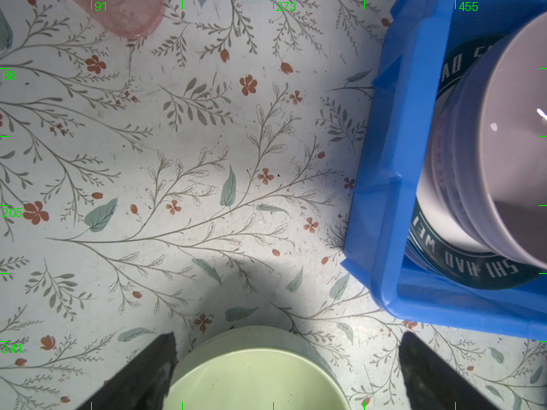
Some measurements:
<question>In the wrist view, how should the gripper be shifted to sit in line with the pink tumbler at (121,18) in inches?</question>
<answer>Left: 5 inches / up: 5 inches.</answer>
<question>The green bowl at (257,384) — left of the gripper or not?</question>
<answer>Yep.</answer>
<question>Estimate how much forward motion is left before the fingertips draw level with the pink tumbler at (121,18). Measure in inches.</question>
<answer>6 inches.</answer>
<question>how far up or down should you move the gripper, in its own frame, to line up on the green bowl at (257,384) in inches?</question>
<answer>Down: 6 inches.</answer>
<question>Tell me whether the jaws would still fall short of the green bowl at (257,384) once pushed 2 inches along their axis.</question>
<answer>Yep.</answer>
